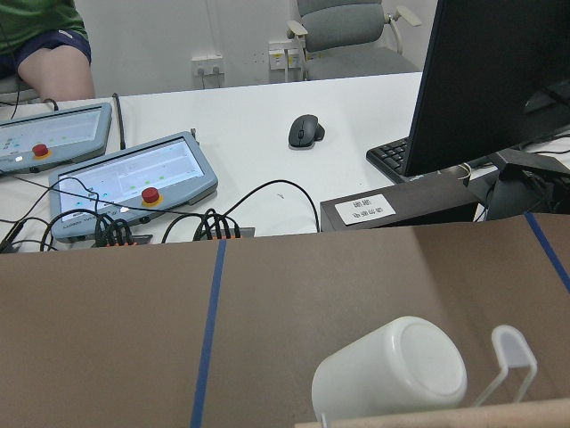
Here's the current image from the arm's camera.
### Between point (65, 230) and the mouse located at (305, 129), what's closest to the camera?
Point (65, 230).

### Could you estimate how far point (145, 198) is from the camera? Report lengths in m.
0.715 m.

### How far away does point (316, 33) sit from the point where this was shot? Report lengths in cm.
200.4 cm.

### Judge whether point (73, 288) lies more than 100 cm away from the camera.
No.

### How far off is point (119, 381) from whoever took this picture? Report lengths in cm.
41.1 cm.

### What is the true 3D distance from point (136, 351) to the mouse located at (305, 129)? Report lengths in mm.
585 mm.

